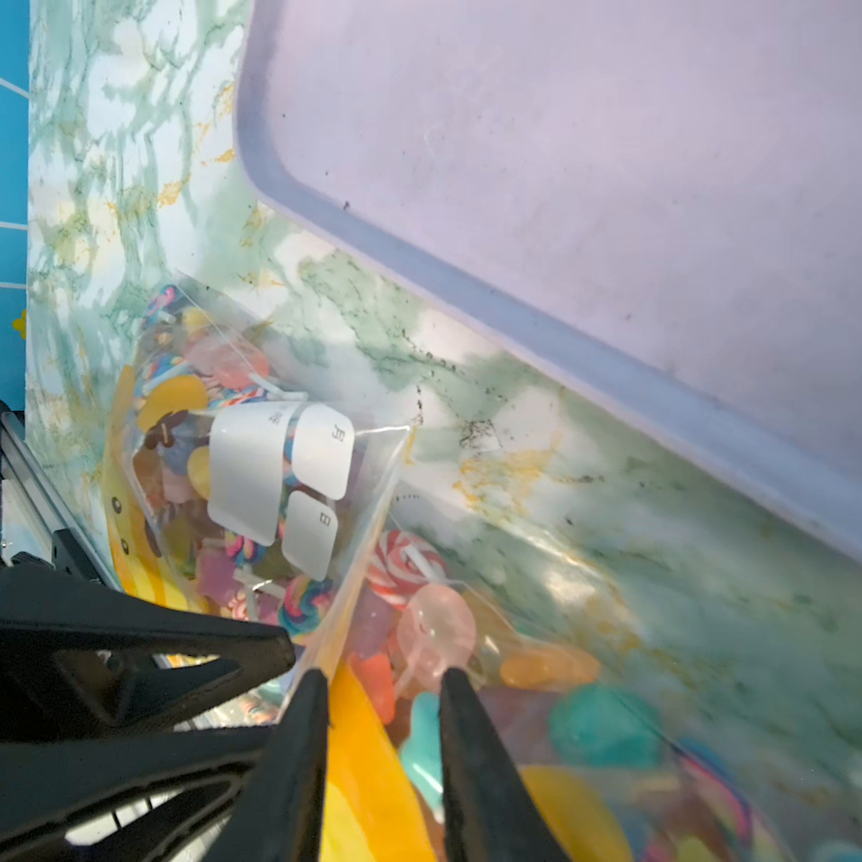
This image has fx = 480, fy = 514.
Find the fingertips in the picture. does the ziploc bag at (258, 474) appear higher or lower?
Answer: Higher.
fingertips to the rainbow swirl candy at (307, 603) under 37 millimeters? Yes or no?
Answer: No.
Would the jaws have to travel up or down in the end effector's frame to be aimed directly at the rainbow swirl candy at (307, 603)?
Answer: Down.
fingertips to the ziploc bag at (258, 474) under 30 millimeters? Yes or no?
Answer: No.
